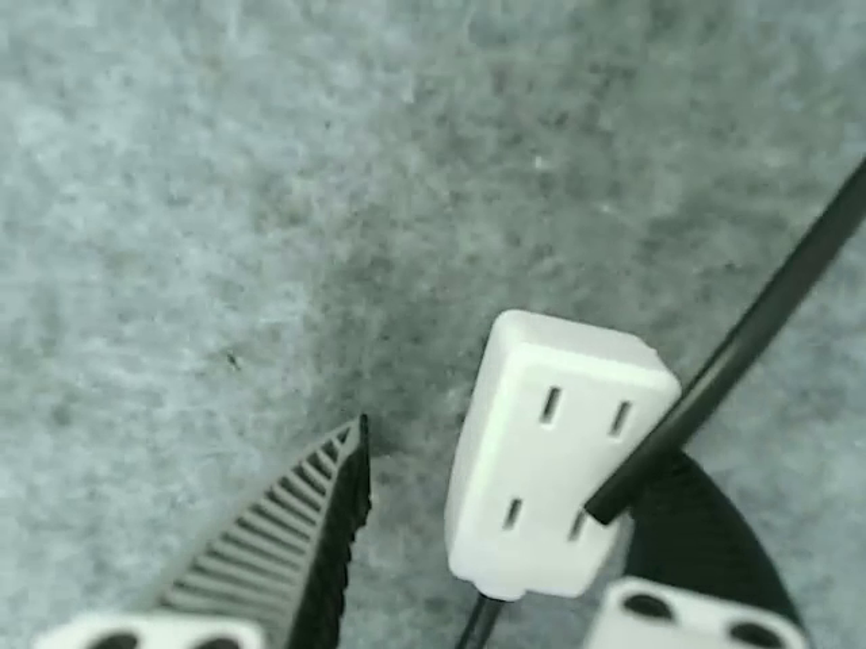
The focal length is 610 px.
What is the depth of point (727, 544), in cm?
8.5
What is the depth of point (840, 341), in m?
0.106
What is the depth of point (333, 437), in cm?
10.6
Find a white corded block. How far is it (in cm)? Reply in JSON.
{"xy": [570, 395], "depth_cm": 9.4}
